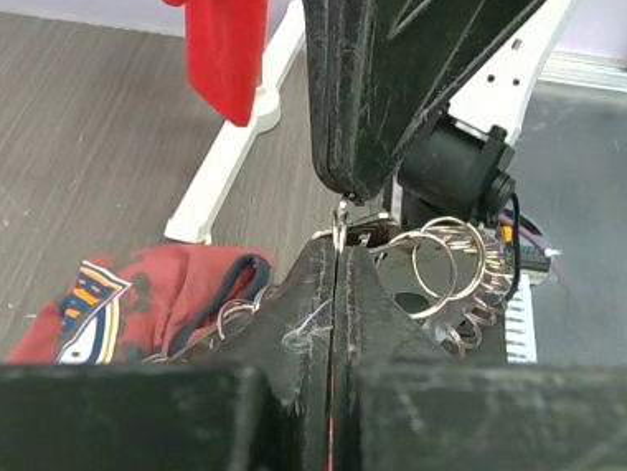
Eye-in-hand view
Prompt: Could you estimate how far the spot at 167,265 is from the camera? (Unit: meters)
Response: 0.522 meters.

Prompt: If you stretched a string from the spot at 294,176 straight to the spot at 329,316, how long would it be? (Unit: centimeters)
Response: Looks like 53.0 centimeters.

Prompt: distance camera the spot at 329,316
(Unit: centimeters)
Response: 10.4 centimeters, roughly.

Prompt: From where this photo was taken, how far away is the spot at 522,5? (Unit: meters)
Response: Its depth is about 0.162 meters.

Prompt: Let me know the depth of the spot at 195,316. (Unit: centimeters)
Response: I'd estimate 49.6 centimeters.

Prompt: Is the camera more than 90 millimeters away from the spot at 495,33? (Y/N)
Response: Y

